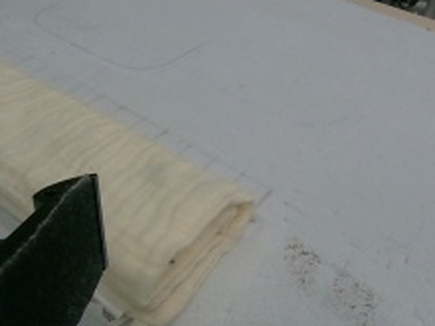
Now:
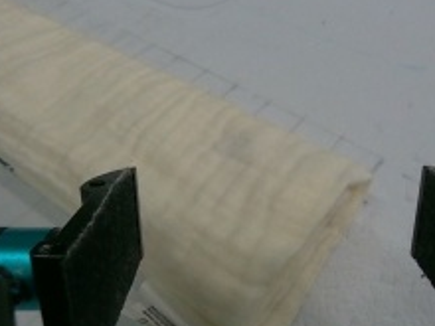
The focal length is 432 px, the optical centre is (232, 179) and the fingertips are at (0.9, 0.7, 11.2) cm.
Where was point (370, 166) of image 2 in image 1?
[261, 195]
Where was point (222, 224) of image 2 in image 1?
[136, 226]
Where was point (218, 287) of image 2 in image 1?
[128, 268]
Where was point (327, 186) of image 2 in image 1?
[214, 202]
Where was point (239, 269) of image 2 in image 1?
[144, 256]
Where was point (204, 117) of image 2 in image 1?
[133, 151]
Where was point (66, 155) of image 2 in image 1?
[25, 174]
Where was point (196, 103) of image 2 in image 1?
[129, 141]
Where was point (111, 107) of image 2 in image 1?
[63, 141]
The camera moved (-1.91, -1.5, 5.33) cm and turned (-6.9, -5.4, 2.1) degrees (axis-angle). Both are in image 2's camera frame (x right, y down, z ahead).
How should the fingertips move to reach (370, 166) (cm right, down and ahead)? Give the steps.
Same point in image 1: (261, 195)
Lens distortion: small
Without the rotation = (261, 195) rotated by (6.9, 5.4, -2.1) degrees = (302, 141)
Disparity in x = 302 - 370 = -68 px
Pixels from centre = 302 - 232 = 70 px
Depth = (focal length × move right - pixels from centre × move ahead) / disparity = (432 × (-1.91) - 70 × 5.33) / (-68) = (-825.12 - 373.1) / (-68) = -1198.22 / (-68) = 17.6 cm
Right of the camera = (x - centre x) × depth / focal length = (370 - 232) × 17.6 / 432 = 5.6 cm
Down from the camera = (y - centre y) × depth / focal length = (166 - 179) × 17.6 / 432 = -0.5 cm
Offset = (right, down, depth) - fingertips = (5.6, -0.5, 17.6) - (0.9, 0.7, 11.2) = (4.7, -1.2, 6.4) cm
If I closed now, would that point be between the fingertips? no
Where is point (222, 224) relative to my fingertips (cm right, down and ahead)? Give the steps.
Same point in image 1: (136, 226)
Lens distortion: small
Without the rotation = (136, 226) rotated by (6.9, 5.4, -2.1) degrees = (179, 176)
Disparity in y = 176 - 224 = -48 px
Pixels from centre = 176 - 179 = -3 px
Depth = (focal length × move down - pixels from centre × move ahead) / disparity = (432 × (-1.5) - (-3) × 5.33) / (-48) = (-648 - (-15.99)) / (-48) = -632.01 / (-48) = 13.2 cm
Right of the camera = (x - centre x) × depth / focal length = (222 - 232) × 13.2 / 432 = -0.3 cm
Down from the camera = (y - centre y) × depth / focal length = (224 - 179) × 13.2 / 432 = 1.4 cm
Offset = (right, down, depth) - fingertips = (-0.3, 1.4, 13.2) - (0.9, 0.7, 11.2) = (-1.2, 0.7, 2.0) cm
If I closed now, would that point be between the fingertips? no
